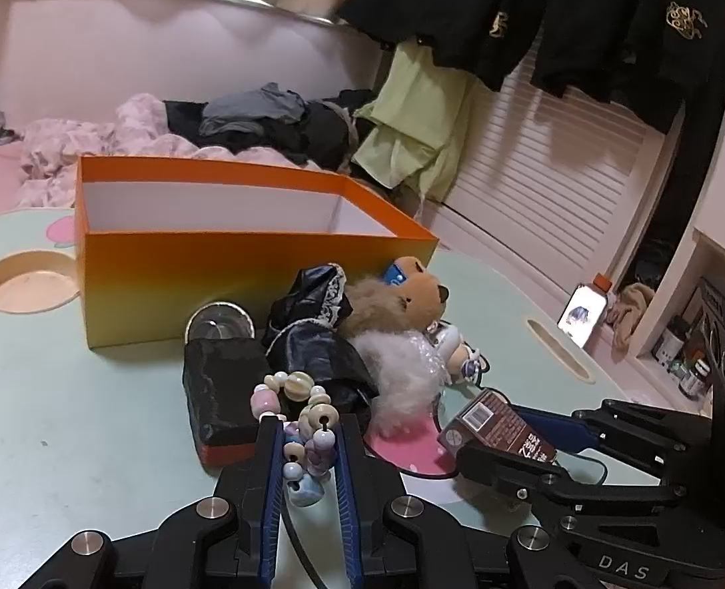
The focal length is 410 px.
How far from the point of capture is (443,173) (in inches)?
45.93

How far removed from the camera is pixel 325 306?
196mm

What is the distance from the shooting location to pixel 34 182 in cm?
68.3

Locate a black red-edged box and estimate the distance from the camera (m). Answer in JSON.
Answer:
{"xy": [218, 396], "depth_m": 0.151}

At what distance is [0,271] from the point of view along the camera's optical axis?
198mm

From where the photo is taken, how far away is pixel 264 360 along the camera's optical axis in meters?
0.177

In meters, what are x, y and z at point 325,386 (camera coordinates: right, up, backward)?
(-0.015, -0.039, -0.168)

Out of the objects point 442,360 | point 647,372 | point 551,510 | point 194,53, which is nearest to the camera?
point 551,510

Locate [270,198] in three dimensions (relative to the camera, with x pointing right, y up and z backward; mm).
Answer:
(-76, 82, -335)

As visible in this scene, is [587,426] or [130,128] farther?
[130,128]

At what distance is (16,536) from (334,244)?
0.702 ft

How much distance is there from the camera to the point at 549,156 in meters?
0.925

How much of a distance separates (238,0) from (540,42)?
957 mm

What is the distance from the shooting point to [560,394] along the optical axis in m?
0.308

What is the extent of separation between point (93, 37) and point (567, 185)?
1465mm

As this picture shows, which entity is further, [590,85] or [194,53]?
[194,53]

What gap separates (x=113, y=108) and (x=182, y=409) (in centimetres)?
137.5

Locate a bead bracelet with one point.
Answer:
(305, 422)

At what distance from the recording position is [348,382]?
17.3 centimetres

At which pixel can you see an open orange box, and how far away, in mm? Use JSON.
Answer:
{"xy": [242, 256], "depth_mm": 201}
